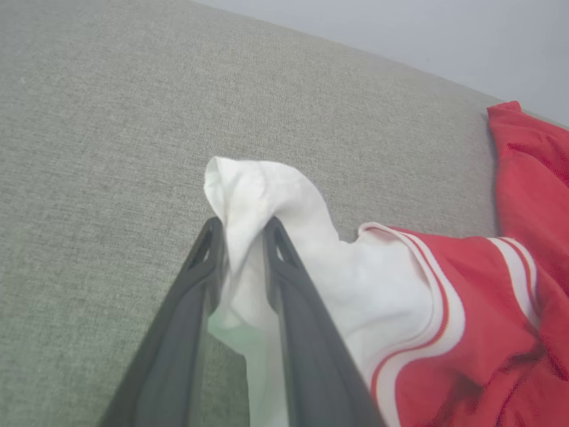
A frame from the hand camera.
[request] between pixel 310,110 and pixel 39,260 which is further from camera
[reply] pixel 310,110
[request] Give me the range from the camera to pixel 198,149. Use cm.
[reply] roughly 18.1 cm
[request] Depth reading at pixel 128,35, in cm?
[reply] roughly 23.4 cm
